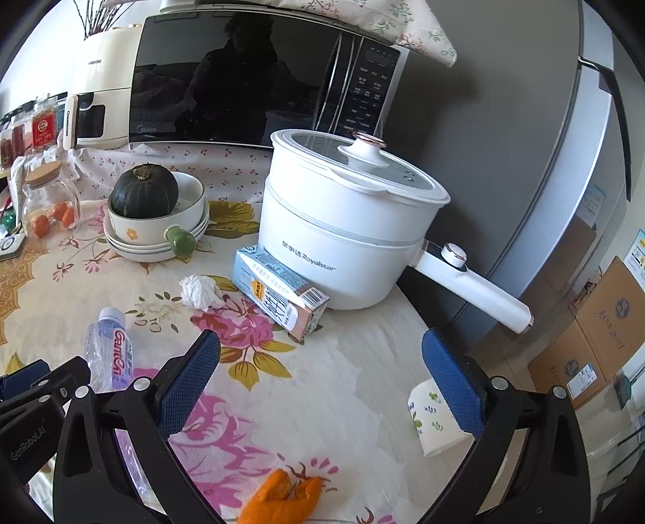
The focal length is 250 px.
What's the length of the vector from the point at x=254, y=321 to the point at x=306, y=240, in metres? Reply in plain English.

The 3D distance between the point at x=254, y=321 and the point at x=306, y=240 comes to 0.110 m.

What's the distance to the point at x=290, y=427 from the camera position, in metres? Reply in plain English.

From where the picture was taken, the point at x=290, y=427 is about 0.188 m away.

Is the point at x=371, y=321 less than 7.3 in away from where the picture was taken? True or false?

False

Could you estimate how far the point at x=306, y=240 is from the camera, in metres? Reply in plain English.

The camera sees the point at x=306, y=240 at a depth of 0.255 m.

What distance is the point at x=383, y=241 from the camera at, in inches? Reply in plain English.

Seen from the camera, the point at x=383, y=241 lies at a depth of 9.7 in.

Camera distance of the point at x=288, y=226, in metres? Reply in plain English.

The distance between the lens and the point at x=288, y=226 is 0.261 m.

